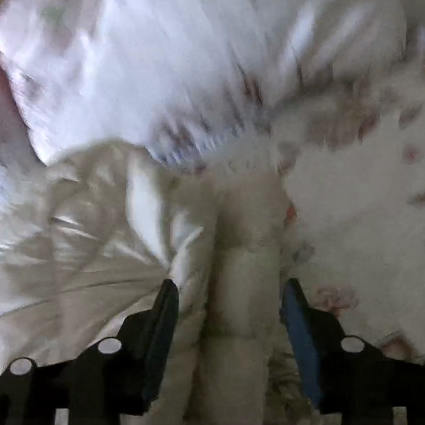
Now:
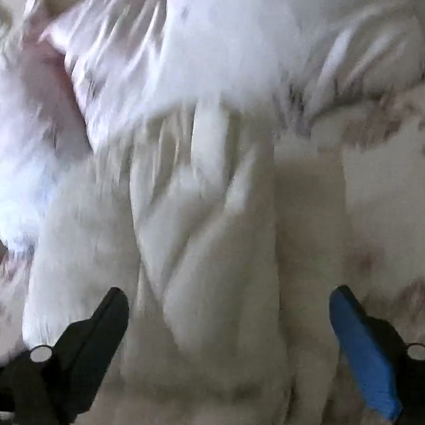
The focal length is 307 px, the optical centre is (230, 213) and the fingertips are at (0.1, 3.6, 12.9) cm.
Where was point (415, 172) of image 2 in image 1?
[396, 181]
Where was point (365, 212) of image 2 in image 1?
[335, 235]
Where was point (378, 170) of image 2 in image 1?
[351, 178]
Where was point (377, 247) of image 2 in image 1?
[350, 284]
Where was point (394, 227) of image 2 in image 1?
[371, 257]
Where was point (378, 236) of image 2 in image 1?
[351, 268]
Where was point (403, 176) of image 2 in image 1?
[382, 187]
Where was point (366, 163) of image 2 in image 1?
[336, 168]
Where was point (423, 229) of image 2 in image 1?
[407, 261]
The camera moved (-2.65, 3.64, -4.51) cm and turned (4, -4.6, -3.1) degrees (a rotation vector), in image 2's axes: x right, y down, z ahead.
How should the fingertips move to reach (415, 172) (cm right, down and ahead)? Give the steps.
In image 1: (396, 181)
Lens distortion: too large to triangulate
Estimated depth ≈ 24.9 cm
Right of the camera ≈ 17.4 cm
Down from the camera ≈ -3.9 cm
Offset = (right, down, depth) − fingertips = (17.4, -3.9, 24.9) − (0.1, 3.6, 12.9) = (17.3, -7.5, 12.0) cm
If I closed now, would that point be between the fingertips? no
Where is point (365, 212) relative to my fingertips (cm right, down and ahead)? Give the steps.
In image 1: (335, 235)
Lens distortion: noticeable, but triangulation still works here
Corrected for the turn = (335, 235) rotated by (-4, 4.6, 3.1) degrees = (362, 264)
Parallax in y = 264 − 212 = 52 px
Pixels from centre = 264 − 213 = 51 px
Depth = (focal length × move down − pixels from centre × move ahead) ÷ parallax = (307 × 3.64 − 51 × (-4.51)) ÷ 52 = (1117.48 − (-230.01)) ÷ 52 = 1347.49 ÷ 52 = 25.9 cm
Right of the camera ≈ 12.3 cm
Down from the camera ≈ -0.1 cm
Offset = (right, down, depth) − fingertips = (12.3, -0.1, 25.9) − (0.1, 3.6, 12.9) = (12.2, -3.7, 13.0) cm
If I closed now, would that point be between the fingertips? no
